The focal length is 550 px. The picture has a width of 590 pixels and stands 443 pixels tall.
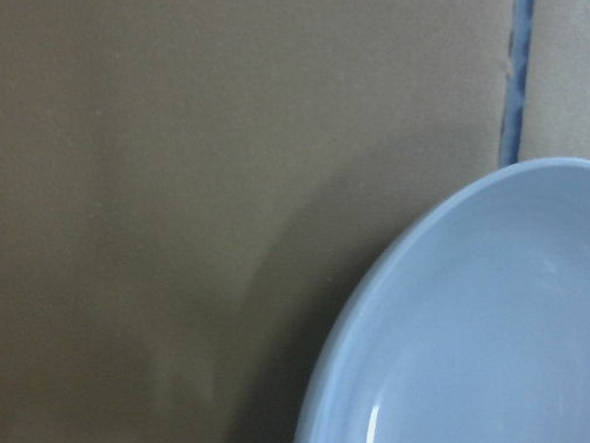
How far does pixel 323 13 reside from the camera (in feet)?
0.591

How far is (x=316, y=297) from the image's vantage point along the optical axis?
0.183m

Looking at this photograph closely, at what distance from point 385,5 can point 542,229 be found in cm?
10.4

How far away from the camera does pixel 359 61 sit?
187 mm

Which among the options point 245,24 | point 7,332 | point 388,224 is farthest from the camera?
point 388,224

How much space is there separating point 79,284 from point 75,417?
0.037 metres

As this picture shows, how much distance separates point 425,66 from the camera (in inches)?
7.90

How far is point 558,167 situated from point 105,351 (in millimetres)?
165

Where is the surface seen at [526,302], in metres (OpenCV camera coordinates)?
(0.093, 0.033, 0.219)

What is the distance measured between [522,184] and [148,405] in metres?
0.147

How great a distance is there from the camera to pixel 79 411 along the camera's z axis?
150 millimetres

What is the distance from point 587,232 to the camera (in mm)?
220

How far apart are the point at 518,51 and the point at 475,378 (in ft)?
0.433

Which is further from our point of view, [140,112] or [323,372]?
[323,372]

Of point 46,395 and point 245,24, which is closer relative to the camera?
point 46,395

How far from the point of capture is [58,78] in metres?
0.145

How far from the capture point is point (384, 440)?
0.630 feet

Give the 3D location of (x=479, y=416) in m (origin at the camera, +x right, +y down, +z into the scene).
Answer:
(0.072, 0.076, 0.213)

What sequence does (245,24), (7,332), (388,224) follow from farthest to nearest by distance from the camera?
(388,224), (245,24), (7,332)

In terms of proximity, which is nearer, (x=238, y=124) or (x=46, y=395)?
(x=46, y=395)

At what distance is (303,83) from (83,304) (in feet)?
0.311

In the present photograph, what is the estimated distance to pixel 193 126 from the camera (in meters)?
0.162

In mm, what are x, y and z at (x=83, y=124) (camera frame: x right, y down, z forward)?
(-57, -26, 148)
